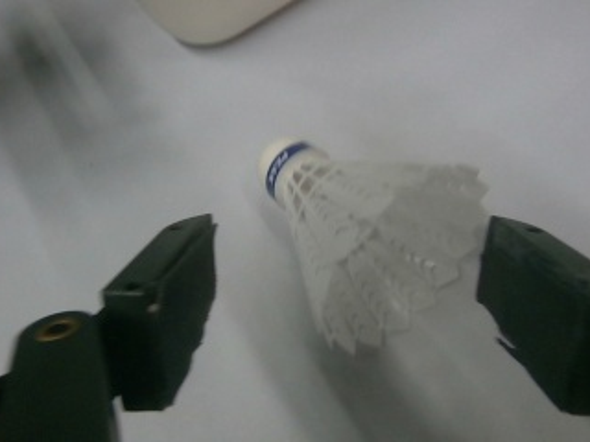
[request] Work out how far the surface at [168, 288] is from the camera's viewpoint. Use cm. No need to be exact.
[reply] about 7 centimetres
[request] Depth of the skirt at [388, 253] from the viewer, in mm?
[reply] about 149 millimetres
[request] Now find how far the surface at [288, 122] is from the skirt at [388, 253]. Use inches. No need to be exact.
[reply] about 3 inches
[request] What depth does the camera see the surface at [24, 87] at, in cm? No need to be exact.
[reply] about 24 centimetres
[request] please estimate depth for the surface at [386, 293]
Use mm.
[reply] about 143 millimetres
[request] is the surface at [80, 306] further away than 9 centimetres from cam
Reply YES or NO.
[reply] YES
